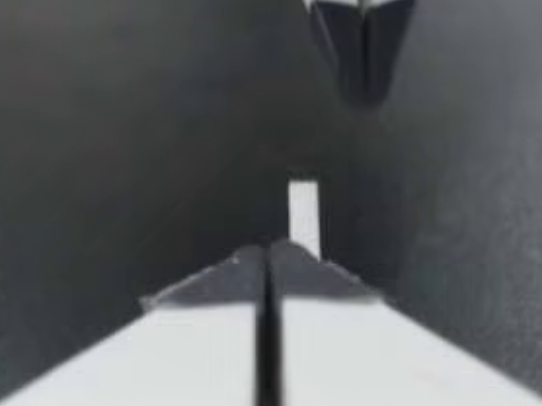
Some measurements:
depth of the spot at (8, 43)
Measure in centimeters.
~42.9 centimeters
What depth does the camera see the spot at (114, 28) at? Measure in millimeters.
~432 millimeters
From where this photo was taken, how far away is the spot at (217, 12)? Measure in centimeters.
~43.5 centimeters
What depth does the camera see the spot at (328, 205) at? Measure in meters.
~0.381 meters
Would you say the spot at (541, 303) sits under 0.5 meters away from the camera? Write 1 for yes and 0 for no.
1
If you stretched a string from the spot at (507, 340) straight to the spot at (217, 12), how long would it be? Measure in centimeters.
~16.0 centimeters
